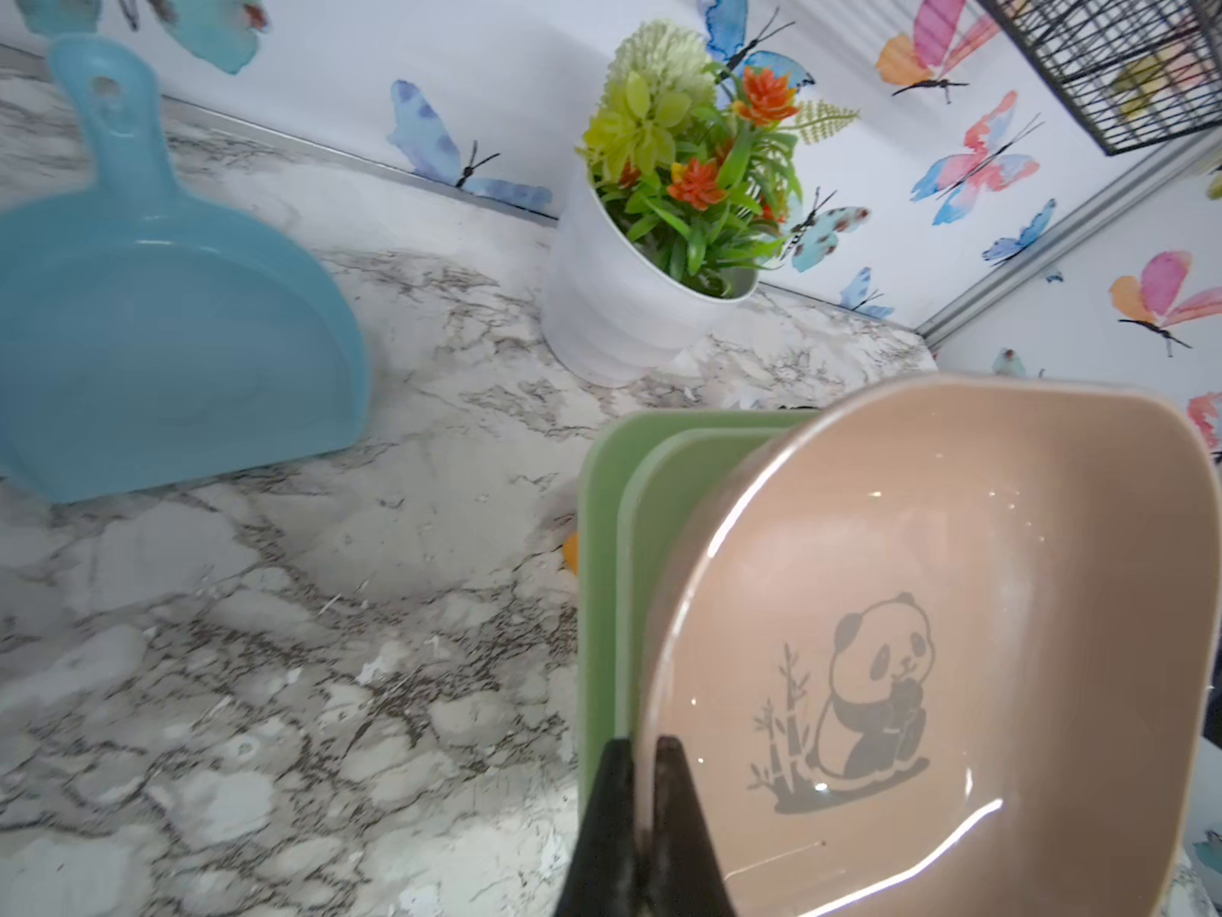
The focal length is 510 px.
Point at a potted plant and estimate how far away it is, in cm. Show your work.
Position in the image: (670, 231)
Edge pixels: (576, 171), (763, 268)
Apparent size = √((763 - 576)² + (268 - 171)²) = 211 px
Real size ≈ 11.5 cm
Distance = focal length × real size / apparent size = 510 × 11.5 / 211 = 27.8 cm
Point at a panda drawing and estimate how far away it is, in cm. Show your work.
Position in the image: (874, 717)
Edge pixels: (855, 786), (899, 595)
Apparent size = √((899 - 855)² + (786 - 595)²) = 196 px
Real size ≈ 5.0 cm
Distance = focal length × real size / apparent size = 510 × 5.0 / 196 = 13.0 cm
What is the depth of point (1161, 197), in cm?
61.5
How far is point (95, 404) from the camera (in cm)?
21.7
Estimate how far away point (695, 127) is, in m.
0.25
